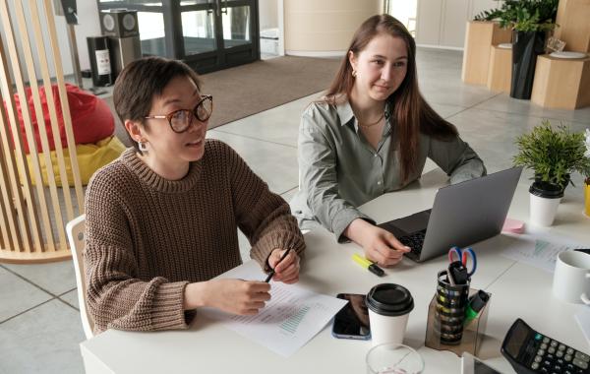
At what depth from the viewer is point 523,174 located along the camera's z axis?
3.78m

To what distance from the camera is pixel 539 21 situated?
18.5 ft

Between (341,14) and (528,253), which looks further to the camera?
(341,14)

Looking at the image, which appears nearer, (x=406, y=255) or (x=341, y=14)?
(x=406, y=255)

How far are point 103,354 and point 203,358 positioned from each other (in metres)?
0.20

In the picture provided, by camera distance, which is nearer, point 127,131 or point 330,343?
point 330,343

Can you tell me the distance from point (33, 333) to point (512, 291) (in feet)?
6.44

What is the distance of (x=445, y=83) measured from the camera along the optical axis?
6695 mm

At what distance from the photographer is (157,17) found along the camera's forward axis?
277 inches

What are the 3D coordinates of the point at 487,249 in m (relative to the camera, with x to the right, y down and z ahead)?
(0.53, 0.17, 1.51)

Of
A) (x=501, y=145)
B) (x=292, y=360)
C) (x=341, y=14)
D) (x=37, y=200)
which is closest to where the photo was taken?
(x=292, y=360)

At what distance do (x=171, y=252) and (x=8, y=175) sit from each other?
1752 millimetres

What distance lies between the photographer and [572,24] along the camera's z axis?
5598 millimetres

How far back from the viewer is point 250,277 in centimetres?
137

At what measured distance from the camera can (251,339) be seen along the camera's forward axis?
113 cm

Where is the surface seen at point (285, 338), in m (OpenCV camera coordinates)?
(-0.02, 0.31, 1.13)

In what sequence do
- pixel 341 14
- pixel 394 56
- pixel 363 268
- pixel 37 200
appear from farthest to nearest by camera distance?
pixel 341 14 > pixel 37 200 > pixel 394 56 > pixel 363 268

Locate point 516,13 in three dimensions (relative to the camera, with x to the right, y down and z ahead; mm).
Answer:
(2288, -1790, 5664)

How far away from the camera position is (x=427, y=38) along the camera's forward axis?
9070mm

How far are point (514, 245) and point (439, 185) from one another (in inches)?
18.5

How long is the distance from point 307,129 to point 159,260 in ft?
2.35

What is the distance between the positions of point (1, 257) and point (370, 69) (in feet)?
7.29

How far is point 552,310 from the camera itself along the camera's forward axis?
1.23 m
